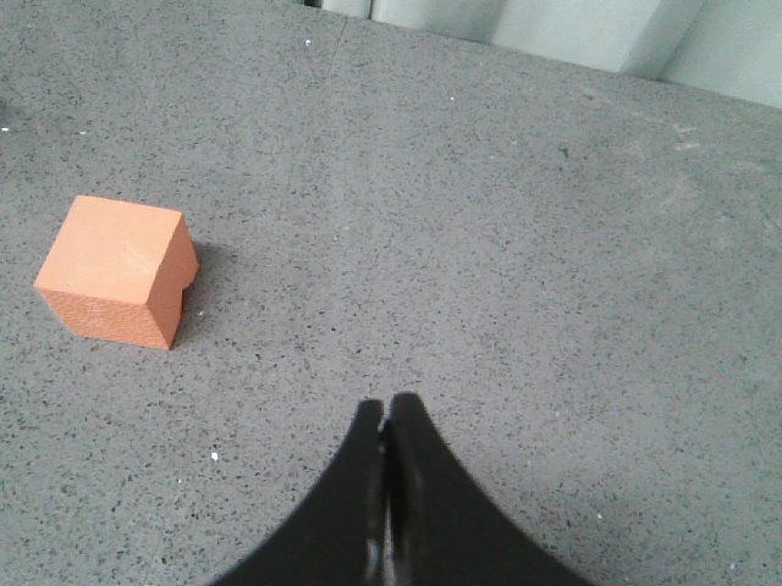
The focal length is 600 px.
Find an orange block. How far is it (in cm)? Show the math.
Pixel: (120, 263)
Endpoints: (46, 258), (189, 283)
Size in the image = √((189 − 46)² + (283 − 258)²) = 145 px
Physical size ≈ 7.9 cm
Distance from the camera = focal length × physical size / size in the image = 600 × 7.9 / 145 = 32.7 cm
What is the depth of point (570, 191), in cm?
47.2
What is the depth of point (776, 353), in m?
0.417
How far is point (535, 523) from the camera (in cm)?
33.8
